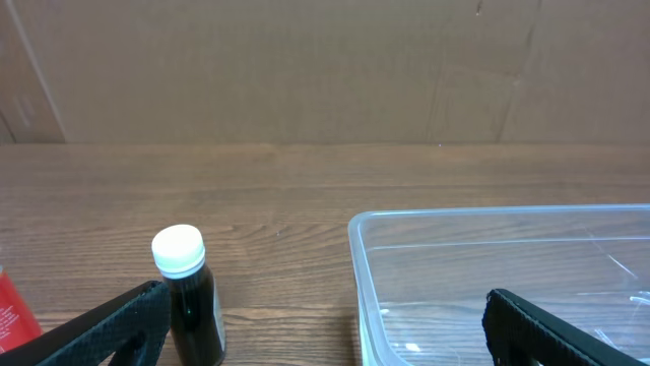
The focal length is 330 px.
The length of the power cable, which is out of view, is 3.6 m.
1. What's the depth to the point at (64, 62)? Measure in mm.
526
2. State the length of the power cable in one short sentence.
The power cable is 3.6 m long.
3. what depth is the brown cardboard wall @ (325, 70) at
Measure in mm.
552
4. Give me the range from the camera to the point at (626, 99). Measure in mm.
607
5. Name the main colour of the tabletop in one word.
Brown
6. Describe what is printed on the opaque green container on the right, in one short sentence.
The container on the right is clear and colourless rather than opaque green, and no print is visible on it.
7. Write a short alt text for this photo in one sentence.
A robot gripper's view of a capped dark bottle and a clear plastic container on a wooden table, with cardboard behind.
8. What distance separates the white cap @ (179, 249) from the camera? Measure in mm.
200
